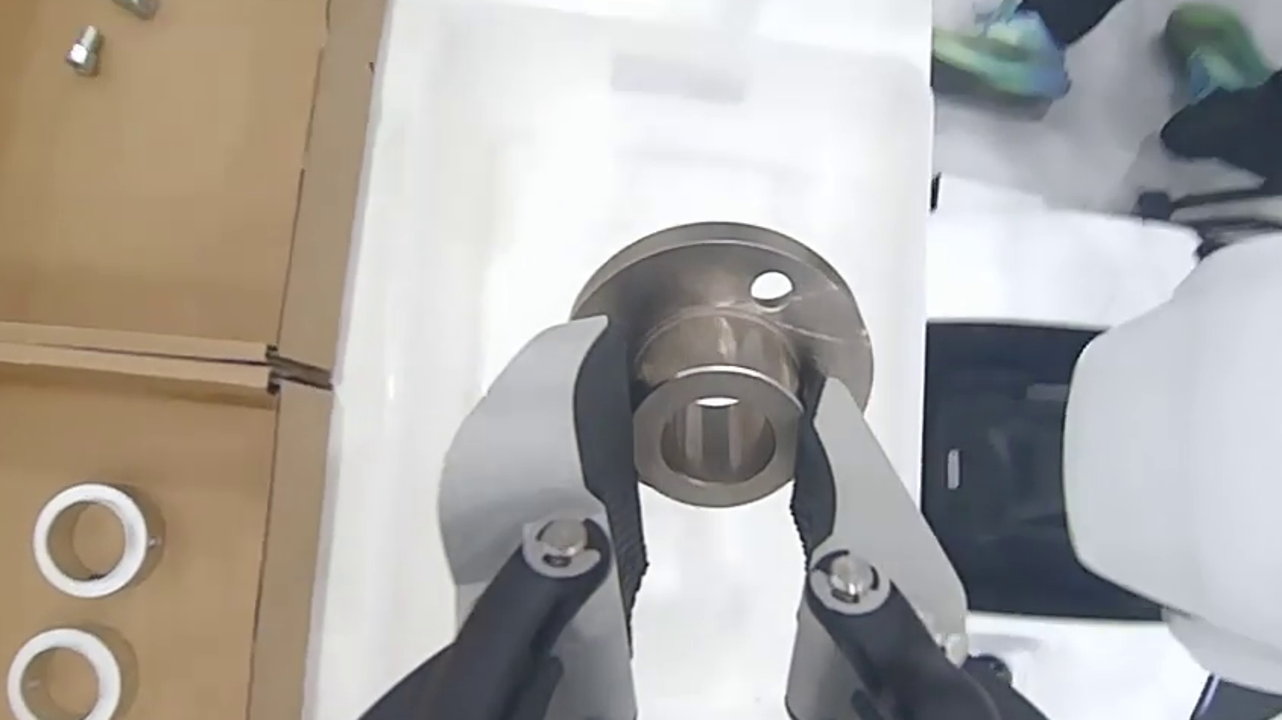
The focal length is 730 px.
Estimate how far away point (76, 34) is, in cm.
33.9
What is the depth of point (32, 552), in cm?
31.4
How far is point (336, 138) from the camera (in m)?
0.31
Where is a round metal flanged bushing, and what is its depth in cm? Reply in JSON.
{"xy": [725, 315], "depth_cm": 12.6}
